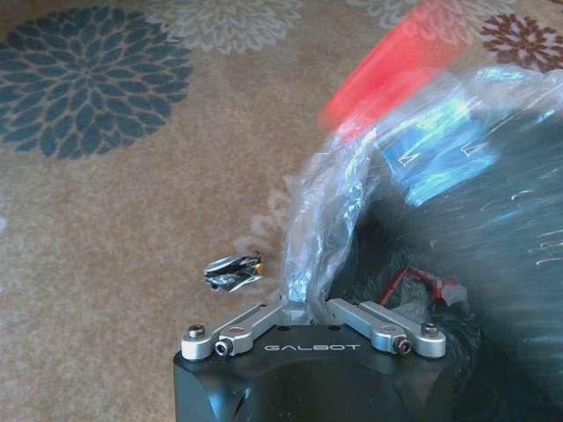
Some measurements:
In this image, the depth of the small dark scrap seen at (x=234, y=271) is roughly 44.6 cm.
Of the spot at (x=351, y=35) and the spot at (x=136, y=223), the one sitting further away is the spot at (x=351, y=35).
The distance from the camera to the spot at (x=276, y=36) comes out to 72.7 cm.
Looking at the spot at (x=19, y=241) and the spot at (x=329, y=46), the one further back is the spot at (x=329, y=46).
Measured from the camera, the spot at (x=463, y=56) is 75.1 cm away.
